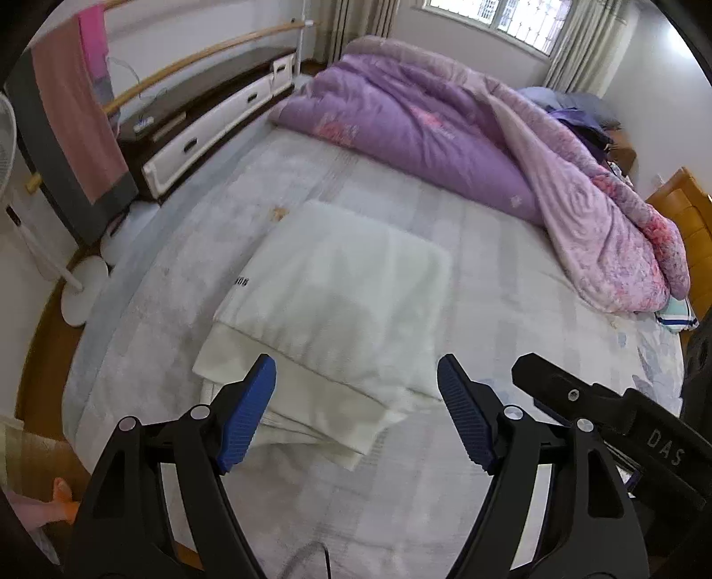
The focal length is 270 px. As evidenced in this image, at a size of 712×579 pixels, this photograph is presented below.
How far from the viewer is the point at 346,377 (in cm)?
28.5

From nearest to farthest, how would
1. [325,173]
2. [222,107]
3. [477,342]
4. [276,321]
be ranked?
1. [276,321]
2. [477,342]
3. [325,173]
4. [222,107]

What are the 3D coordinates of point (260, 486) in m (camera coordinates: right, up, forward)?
(-0.132, -0.270, 0.284)

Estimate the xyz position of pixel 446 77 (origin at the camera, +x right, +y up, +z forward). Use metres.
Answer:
(0.337, 0.800, 0.769)

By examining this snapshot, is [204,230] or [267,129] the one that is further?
[267,129]

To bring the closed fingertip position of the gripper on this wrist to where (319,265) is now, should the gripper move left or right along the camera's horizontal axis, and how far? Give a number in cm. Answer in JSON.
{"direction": "left", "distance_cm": 4.6}

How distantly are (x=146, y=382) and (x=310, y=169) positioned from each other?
528 mm

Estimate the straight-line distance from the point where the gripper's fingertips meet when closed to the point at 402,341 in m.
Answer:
0.204

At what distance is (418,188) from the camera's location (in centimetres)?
60.0

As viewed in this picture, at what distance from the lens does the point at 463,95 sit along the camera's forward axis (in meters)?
0.680

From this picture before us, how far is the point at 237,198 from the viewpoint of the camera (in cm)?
48.8

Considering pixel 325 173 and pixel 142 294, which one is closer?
pixel 142 294

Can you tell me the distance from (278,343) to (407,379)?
157 millimetres

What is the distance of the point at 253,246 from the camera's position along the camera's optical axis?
1.466ft

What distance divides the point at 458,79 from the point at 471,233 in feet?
2.402

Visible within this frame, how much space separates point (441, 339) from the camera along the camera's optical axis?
43.1cm

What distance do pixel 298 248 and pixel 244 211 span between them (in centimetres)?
22.2

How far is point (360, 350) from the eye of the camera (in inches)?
11.80

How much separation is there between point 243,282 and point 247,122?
165.0 centimetres

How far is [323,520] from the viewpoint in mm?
274

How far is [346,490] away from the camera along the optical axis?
0.302m

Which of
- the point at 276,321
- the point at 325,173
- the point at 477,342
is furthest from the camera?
the point at 325,173

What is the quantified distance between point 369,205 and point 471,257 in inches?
9.26

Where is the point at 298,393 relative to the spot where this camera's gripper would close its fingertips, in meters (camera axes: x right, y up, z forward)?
(-0.063, -0.077, 0.142)

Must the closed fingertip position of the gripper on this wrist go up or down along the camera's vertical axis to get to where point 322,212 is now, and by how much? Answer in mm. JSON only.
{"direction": "up", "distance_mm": 144}

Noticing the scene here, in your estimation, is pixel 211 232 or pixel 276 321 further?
pixel 211 232

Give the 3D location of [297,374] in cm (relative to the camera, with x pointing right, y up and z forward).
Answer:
(-6.4, -9.2, 27.7)
